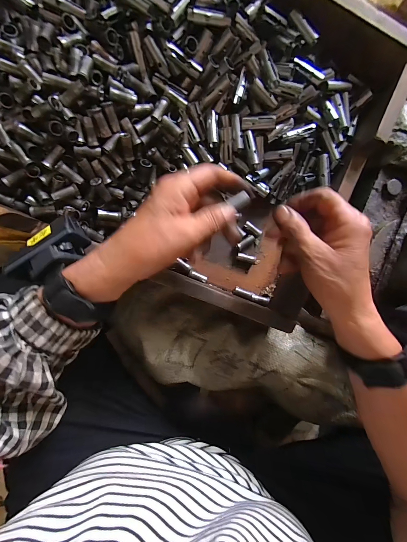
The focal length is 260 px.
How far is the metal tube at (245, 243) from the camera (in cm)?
33.6
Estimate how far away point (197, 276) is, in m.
0.328
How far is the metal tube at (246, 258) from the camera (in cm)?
33.8
